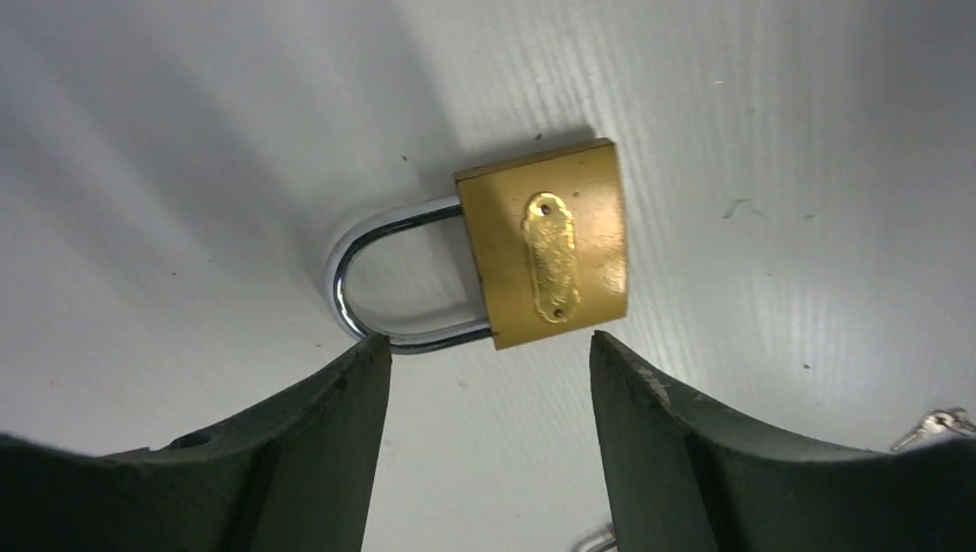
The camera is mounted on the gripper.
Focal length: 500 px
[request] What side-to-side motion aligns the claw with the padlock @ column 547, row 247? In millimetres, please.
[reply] Probably 18 millimetres right.
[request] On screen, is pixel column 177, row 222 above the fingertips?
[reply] Yes.
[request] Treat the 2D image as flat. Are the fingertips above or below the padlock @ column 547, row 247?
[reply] In the 2D image, the fingertips are below the padlock @ column 547, row 247.
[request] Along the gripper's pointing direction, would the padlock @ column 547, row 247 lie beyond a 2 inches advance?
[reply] no
